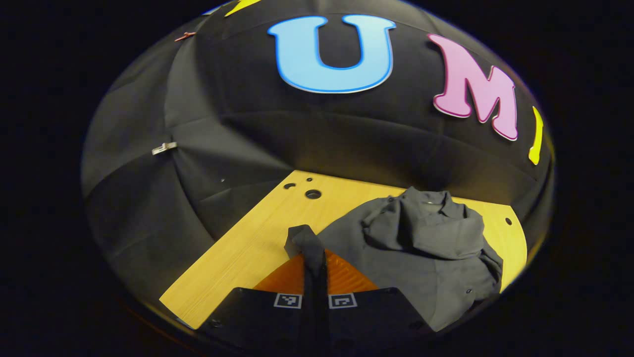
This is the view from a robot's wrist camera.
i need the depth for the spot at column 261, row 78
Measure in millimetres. That's 344mm.
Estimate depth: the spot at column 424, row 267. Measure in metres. It's about 0.223m away.
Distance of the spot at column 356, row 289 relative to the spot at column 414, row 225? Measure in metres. The distance is about 0.231m.
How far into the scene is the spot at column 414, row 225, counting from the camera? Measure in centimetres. Its depth is about 24.6cm.
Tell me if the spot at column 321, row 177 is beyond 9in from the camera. yes
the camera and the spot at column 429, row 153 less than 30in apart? yes
